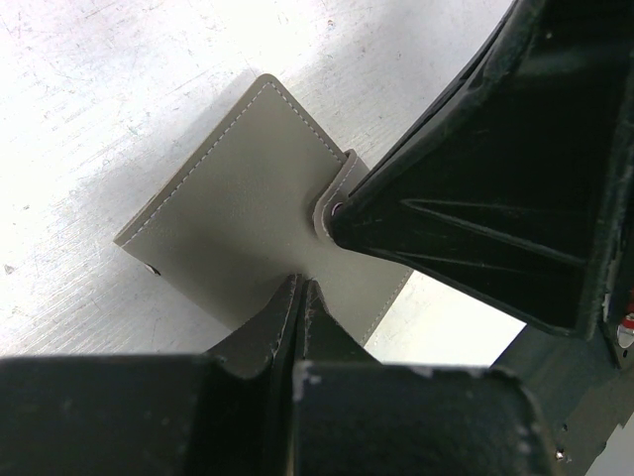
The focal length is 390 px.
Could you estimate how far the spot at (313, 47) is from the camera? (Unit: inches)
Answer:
6.2 in.
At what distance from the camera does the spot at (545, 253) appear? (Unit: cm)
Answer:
8.7 cm.
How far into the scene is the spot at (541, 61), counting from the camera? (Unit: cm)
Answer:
6.5 cm.
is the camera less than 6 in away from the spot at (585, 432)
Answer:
Nope.
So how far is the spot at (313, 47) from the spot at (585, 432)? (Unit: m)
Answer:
0.329 m.
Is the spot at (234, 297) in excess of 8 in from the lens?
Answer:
Nope.
